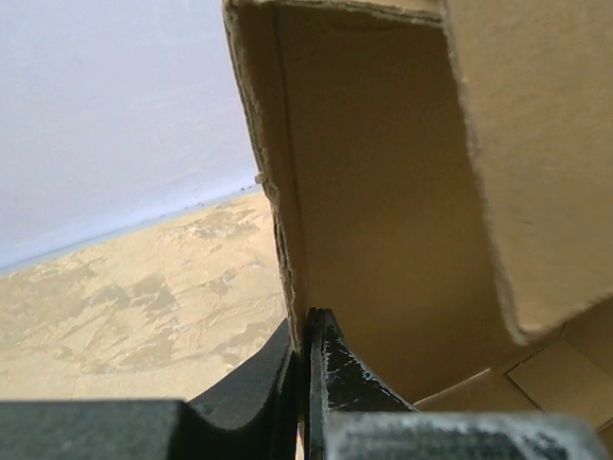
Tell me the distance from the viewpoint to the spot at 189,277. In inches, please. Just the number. 16
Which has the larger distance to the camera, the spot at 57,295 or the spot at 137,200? spot at 137,200
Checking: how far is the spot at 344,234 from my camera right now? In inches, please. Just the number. 6
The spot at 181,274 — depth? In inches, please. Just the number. 17
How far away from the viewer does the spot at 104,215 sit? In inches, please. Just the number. 20
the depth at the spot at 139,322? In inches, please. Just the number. 15
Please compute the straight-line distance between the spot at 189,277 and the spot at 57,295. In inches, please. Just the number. 5
